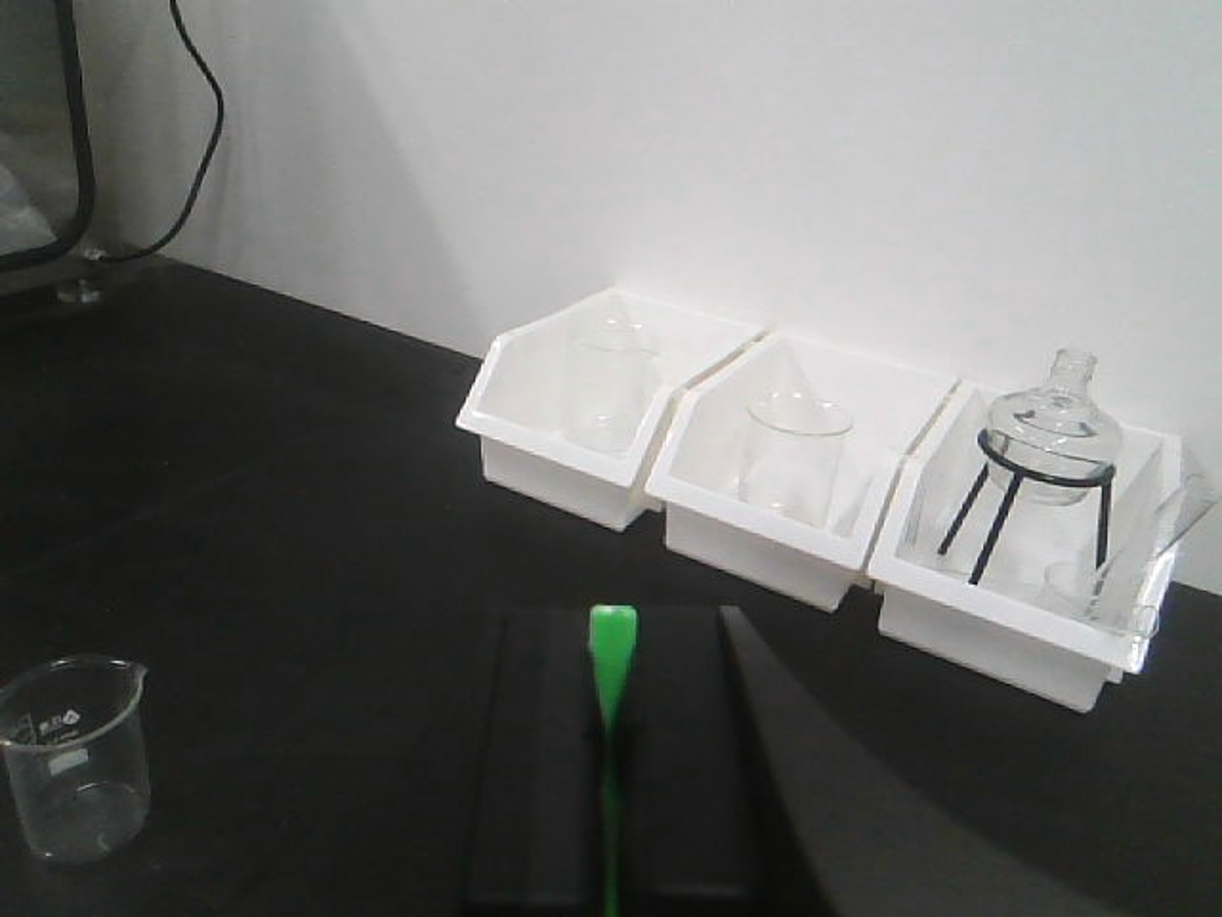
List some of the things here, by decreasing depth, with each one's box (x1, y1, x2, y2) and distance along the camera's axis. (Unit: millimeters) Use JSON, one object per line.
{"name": "clear glass beaker", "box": [563, 306, 659, 453], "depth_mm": 830}
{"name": "white plastic bin", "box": [456, 288, 764, 531], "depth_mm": 744}
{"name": "white plastic bin", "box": [647, 334, 955, 611], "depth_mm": 661}
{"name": "black metal tripod stand", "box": [938, 430, 1115, 585], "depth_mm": 573}
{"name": "clear glass flask", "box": [987, 350, 1123, 506], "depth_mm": 572}
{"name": "white plastic bin", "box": [869, 382, 1182, 713], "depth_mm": 570}
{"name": "clear glass beaker", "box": [0, 655, 151, 864], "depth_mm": 434}

